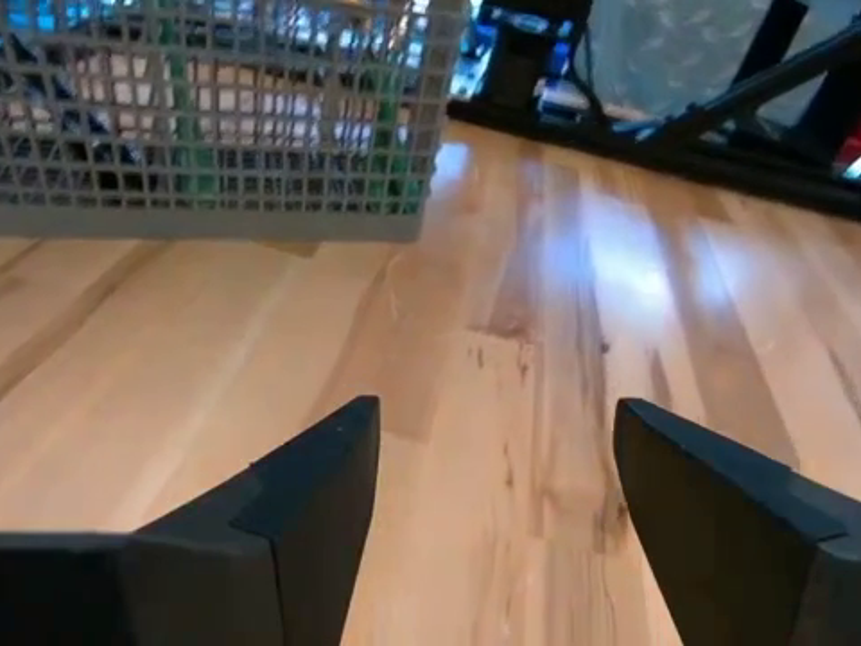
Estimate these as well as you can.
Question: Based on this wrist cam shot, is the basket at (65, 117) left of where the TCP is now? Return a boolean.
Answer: True

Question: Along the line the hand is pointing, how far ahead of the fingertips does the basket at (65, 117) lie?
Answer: 19.7 cm.

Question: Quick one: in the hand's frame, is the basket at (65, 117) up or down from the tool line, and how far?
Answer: Up 5.6 cm.

